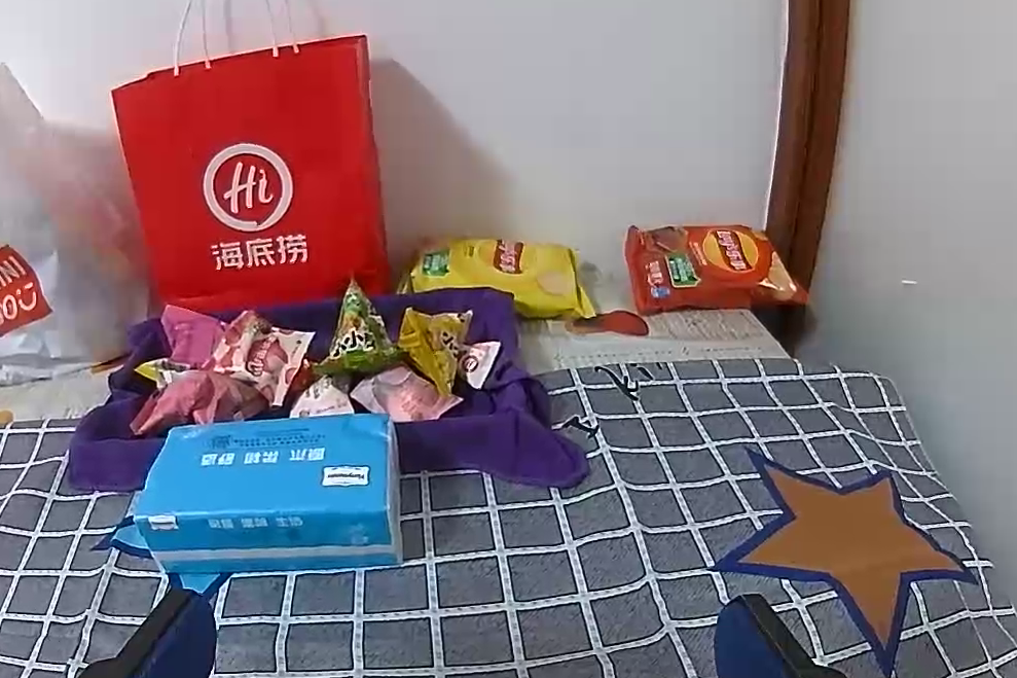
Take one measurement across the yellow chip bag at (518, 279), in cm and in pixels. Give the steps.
Physical size ≈ 17.5 cm
Endpoints: (408, 269), (585, 286)
Apparent size = sqrt((585 - 408)^2 + (286 - 269)^2) = 178 px
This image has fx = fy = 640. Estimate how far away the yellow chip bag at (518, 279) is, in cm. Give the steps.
Distance from the camera = focal length * physical size / apparent size = 640 * 17.5 / 178 = 62.9 cm
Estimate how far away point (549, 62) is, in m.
0.576
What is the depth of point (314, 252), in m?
0.562
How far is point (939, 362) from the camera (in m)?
0.464
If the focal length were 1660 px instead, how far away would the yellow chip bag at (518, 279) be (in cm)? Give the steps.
Distance from the camera = focal length * physical size / apparent size = 1660 * 17.5 / 178 = 163.2 cm
